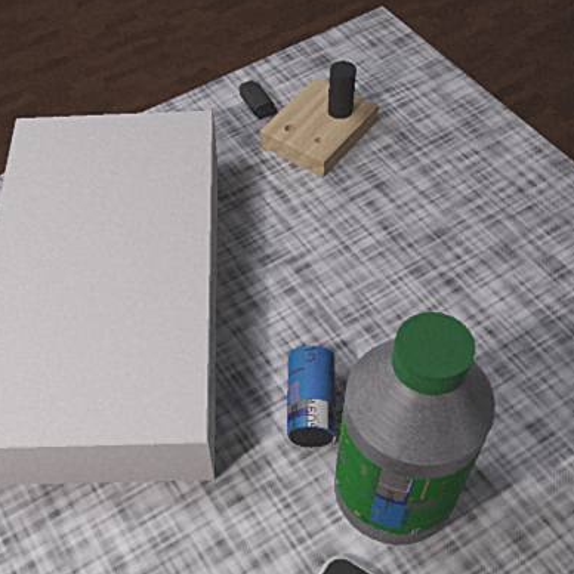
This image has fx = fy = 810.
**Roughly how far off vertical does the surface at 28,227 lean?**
~90 degrees

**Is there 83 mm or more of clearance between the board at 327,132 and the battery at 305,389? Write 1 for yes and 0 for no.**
1

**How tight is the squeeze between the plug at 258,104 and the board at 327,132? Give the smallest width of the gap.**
~8 mm

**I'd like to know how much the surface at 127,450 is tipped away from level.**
~88 degrees

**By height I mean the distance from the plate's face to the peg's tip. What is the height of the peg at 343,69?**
~34 mm

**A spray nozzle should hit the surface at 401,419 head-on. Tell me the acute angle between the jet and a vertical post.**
~56 degrees

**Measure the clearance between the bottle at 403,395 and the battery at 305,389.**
~6 mm

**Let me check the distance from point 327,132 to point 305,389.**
~207 mm

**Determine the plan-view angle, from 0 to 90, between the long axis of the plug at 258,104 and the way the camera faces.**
~28 degrees

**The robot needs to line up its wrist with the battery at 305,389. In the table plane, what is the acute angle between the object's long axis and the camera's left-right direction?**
~89 degrees

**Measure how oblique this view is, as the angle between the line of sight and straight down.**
~37 degrees

